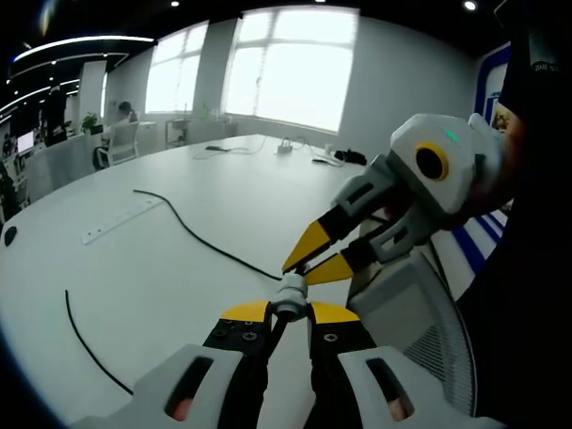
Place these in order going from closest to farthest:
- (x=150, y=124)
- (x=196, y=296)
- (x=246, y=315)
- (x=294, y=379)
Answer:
(x=246, y=315), (x=294, y=379), (x=196, y=296), (x=150, y=124)

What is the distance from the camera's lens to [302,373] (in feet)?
0.706

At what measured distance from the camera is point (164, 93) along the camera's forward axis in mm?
3153

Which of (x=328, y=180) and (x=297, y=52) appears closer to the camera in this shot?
(x=328, y=180)

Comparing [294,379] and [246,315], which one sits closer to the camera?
[246,315]

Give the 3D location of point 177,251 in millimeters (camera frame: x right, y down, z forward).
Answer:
(-238, 81, 385)

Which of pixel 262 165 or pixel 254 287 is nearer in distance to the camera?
pixel 254 287

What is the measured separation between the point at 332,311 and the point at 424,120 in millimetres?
130

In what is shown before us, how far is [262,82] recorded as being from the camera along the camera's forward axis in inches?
95.61

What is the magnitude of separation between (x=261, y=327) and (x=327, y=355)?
0.033 metres

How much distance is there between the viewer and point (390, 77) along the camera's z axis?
1.675m

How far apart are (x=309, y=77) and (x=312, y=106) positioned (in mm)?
422

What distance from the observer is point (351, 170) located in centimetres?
129.9

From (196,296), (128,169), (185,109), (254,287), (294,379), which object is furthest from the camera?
(185,109)

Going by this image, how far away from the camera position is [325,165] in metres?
1.296

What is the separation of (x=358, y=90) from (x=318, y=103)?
562mm

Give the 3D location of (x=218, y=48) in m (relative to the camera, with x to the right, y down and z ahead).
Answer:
(-1.146, -2.788, 2.339)

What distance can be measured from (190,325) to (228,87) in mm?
3353

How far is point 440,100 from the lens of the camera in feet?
4.872

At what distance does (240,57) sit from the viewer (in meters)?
2.381

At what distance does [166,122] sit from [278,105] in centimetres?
198.9

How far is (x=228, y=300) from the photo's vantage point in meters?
0.311

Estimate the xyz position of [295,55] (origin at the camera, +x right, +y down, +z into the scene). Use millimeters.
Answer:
(126, -2176, 2080)
